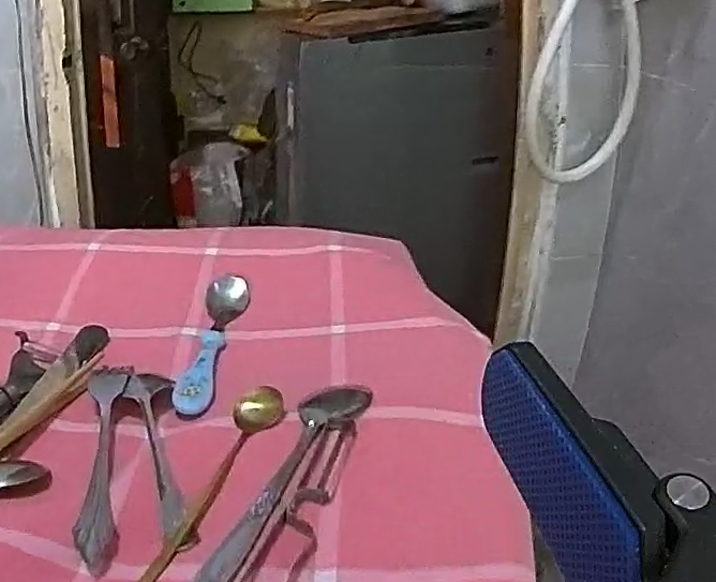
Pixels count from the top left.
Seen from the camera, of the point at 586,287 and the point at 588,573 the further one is the point at 586,287.
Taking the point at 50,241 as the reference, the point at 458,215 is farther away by 85.5 cm.
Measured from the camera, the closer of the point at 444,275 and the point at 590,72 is the point at 590,72.
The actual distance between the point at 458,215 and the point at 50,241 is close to 99.0 cm.
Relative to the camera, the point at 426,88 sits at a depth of 126.4 cm.
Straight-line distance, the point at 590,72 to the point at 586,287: 34.5 cm.
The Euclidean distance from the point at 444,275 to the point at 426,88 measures 41.0 cm.
